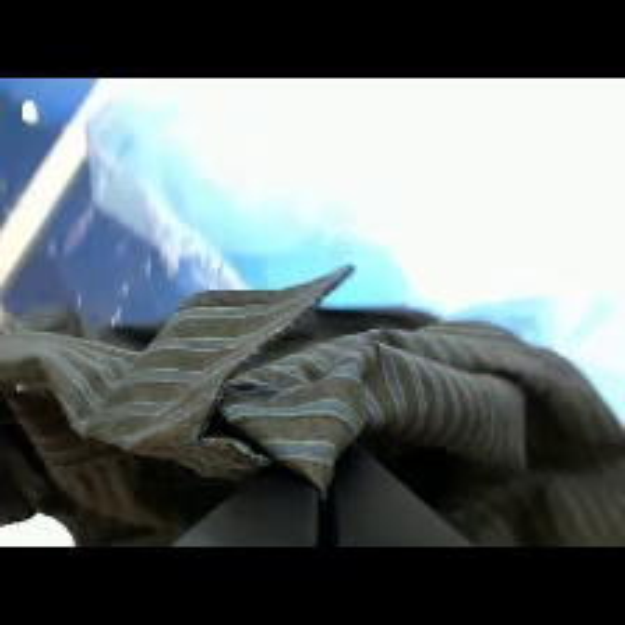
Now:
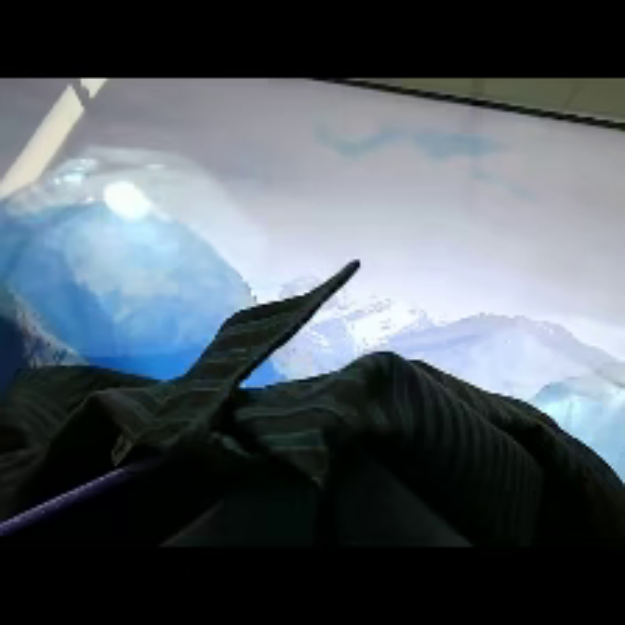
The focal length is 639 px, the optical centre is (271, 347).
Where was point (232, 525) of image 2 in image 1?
on the gripper
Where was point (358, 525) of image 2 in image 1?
on the gripper
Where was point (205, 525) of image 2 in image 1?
on the gripper
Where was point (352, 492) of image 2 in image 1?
on the gripper
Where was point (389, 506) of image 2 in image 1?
on the gripper
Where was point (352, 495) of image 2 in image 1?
on the gripper
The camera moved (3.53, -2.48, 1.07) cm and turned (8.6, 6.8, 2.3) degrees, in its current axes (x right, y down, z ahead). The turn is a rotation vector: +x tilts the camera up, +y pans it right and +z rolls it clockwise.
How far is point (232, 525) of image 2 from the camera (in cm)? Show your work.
Same point in image 1: it moves with the camera, so can't triangulate
Depth by eye ~ 10.8 cm
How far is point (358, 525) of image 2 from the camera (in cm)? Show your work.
Same point in image 1: it moves with the camera, so can't triangulate
Depth by eye ~ 11.2 cm
